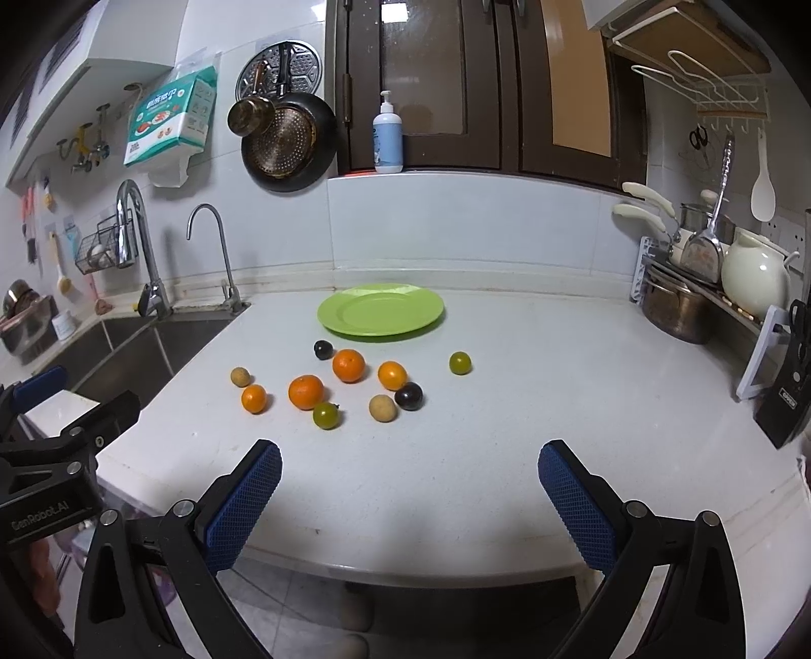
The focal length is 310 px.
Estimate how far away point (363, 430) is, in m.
0.311
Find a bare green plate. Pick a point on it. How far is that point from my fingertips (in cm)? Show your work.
Where the fingertips would meet: pixel (412, 435), depth: about 12.9 cm
Bare green plate: pixel (380, 316), depth: about 53.6 cm
Ahead = object depth - fingertip depth = 53.6 - 12.9 = 40.7 cm
Right of the fingertips: about -5.0 cm
Down from the fingertips: about -9.2 cm
Distance = sqrt(ahead^2 + right^2 + down^2) = sqrt(40.7^2 + (-5.0)^2 + (-9.2)^2) = 42.0 cm
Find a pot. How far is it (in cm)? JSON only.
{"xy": [677, 309], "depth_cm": 44.4}
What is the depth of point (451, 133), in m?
0.564
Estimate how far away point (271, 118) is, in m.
0.450
